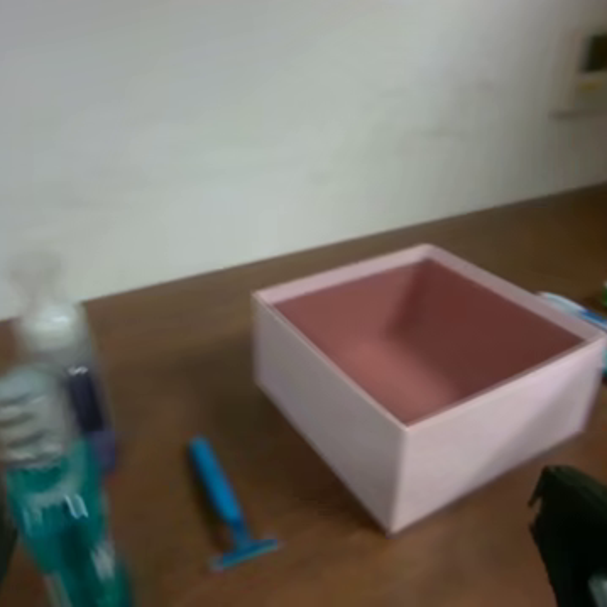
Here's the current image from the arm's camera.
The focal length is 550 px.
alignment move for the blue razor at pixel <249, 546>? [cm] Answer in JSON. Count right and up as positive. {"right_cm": -1.9, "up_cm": -22.2}
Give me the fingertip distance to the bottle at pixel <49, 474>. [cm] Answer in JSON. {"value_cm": 16.9}
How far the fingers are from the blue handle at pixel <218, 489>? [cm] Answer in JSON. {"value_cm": 29.5}
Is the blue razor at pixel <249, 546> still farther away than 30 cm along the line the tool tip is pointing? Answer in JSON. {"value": false}
